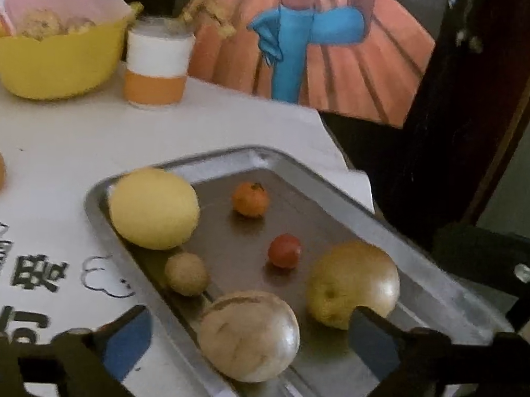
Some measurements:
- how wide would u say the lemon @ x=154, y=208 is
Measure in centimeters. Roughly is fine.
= 6
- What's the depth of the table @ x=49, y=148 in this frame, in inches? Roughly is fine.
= 13
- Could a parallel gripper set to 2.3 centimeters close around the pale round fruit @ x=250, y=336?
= No
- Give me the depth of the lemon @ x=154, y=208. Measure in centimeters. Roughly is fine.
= 23
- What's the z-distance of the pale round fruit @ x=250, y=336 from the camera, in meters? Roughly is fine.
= 0.18
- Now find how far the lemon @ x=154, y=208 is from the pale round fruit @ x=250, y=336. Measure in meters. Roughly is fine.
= 0.10
